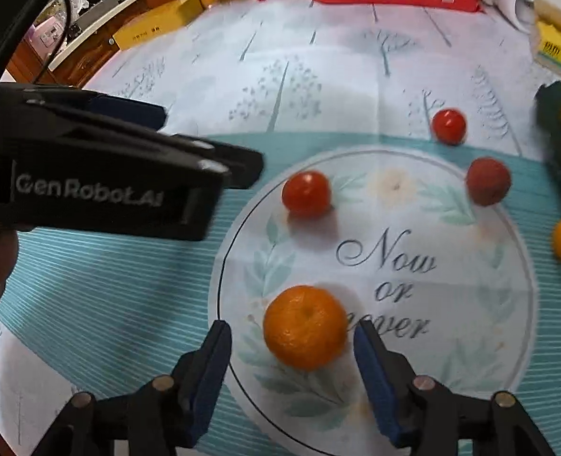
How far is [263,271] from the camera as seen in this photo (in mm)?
167

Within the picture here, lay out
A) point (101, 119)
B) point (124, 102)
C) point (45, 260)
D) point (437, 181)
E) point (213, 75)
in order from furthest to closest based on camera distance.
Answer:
point (213, 75) → point (45, 260) → point (437, 181) → point (124, 102) → point (101, 119)

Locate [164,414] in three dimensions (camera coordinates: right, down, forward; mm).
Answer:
(-33, 50, 63)

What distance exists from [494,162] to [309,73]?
19.0 centimetres

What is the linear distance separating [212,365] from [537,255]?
0.19 m

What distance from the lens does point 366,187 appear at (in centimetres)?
18.0

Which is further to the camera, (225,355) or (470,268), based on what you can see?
(470,268)

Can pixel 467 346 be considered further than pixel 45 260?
No

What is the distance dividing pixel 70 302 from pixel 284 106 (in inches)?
9.70

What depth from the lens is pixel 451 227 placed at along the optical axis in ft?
0.51

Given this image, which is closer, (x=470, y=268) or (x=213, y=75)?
(x=470, y=268)

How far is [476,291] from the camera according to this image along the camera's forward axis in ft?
0.43

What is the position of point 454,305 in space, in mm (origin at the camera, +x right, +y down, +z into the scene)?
(94, 40, 133)

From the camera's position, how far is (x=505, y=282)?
13.0 centimetres

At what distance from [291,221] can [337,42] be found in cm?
24.3

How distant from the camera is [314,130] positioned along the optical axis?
214 mm

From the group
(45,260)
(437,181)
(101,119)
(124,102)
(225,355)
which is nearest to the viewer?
(101,119)

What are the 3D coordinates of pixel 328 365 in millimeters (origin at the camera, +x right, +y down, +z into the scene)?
(24, 69, 135)

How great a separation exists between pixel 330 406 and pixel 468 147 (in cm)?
19.7

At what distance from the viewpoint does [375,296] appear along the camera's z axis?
0.15 metres

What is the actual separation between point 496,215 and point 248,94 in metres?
0.23

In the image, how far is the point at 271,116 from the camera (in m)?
0.23

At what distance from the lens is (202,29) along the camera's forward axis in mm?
402
